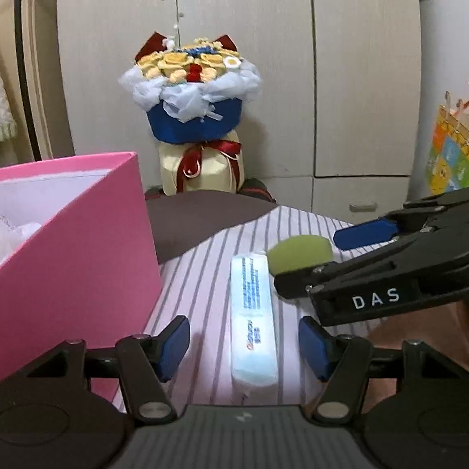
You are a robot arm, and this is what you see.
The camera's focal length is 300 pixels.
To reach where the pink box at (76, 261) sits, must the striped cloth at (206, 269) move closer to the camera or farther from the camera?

closer

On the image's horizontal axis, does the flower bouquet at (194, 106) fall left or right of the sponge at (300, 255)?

left

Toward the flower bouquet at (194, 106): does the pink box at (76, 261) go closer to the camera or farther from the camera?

farther

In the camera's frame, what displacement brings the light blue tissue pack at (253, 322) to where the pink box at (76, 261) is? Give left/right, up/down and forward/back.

3.1 inches left; 1.2 inches up; 0.9 inches back

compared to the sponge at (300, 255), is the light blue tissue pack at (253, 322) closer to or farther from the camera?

closer

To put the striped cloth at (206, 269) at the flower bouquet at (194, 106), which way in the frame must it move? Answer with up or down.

up

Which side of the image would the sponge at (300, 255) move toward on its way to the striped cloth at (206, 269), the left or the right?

left

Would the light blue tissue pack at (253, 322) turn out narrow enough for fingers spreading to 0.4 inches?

no

